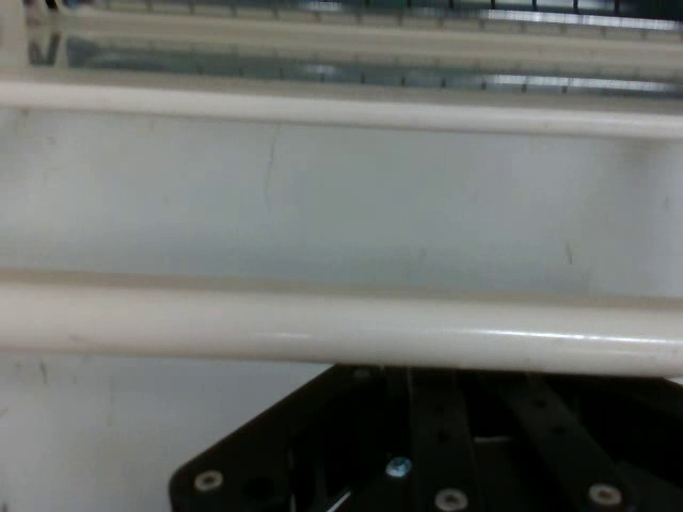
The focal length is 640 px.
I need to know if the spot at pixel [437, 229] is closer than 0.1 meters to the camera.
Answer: no
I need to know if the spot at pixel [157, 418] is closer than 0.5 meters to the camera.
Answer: yes
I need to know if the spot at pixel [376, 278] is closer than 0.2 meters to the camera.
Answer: no
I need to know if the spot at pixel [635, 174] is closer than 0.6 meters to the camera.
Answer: yes
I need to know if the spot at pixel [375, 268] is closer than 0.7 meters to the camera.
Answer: yes
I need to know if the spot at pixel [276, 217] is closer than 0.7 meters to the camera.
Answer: yes
